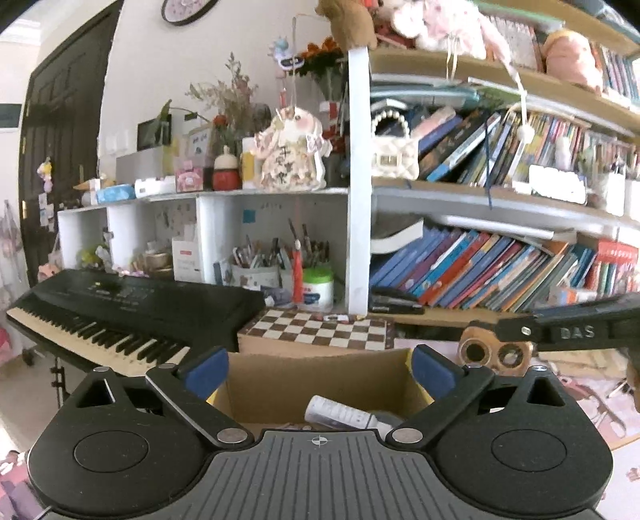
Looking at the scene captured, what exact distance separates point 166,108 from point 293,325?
0.86m

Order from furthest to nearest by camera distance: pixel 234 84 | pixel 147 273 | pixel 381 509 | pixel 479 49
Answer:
pixel 147 273
pixel 234 84
pixel 479 49
pixel 381 509

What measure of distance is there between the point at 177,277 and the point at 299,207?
1.389ft

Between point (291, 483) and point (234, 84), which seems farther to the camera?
point (234, 84)

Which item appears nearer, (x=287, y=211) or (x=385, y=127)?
(x=385, y=127)

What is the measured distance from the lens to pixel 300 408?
35.8 cm

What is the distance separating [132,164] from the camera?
90.6cm

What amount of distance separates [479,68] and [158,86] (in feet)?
3.58

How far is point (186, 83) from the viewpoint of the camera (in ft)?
2.74

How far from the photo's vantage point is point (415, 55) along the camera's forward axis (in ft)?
1.53

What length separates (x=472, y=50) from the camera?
42.7 centimetres

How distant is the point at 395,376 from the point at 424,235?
1.282 ft

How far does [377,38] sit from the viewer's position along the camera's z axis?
478 millimetres

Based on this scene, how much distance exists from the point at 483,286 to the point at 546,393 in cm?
65.0

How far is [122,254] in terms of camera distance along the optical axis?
2.818ft

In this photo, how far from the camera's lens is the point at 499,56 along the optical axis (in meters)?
0.42

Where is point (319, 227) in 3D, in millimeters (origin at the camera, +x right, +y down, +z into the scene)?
(-7, -143, 865)

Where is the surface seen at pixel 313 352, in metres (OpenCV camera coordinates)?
(-0.014, 0.130, 0.501)

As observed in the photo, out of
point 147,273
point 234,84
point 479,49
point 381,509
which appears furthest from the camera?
point 147,273

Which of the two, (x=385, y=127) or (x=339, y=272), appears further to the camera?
(x=339, y=272)

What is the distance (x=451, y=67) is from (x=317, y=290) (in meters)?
0.59

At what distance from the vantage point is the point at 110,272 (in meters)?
0.86

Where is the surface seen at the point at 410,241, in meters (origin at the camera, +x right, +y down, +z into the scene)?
(0.188, -0.074, 0.609)
